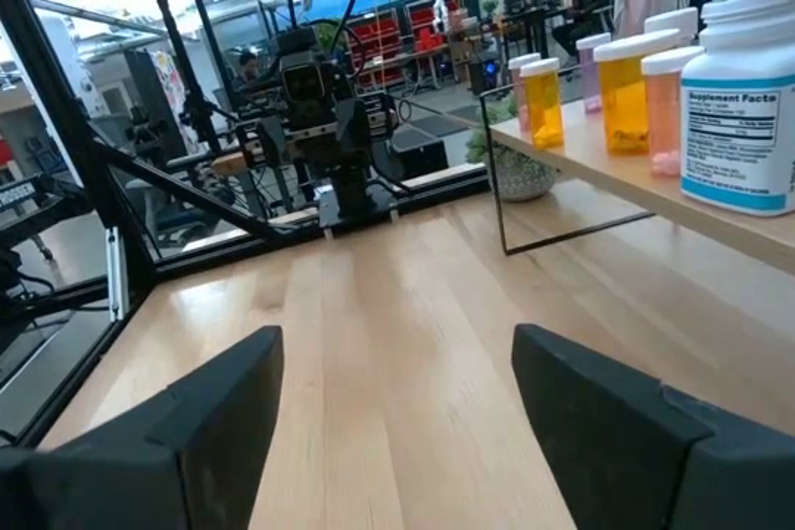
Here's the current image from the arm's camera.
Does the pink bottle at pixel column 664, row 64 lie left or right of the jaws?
right
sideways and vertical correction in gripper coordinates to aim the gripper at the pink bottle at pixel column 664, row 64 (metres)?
right by 0.139; up by 0.066
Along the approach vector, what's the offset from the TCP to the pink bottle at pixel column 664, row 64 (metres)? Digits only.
0.161
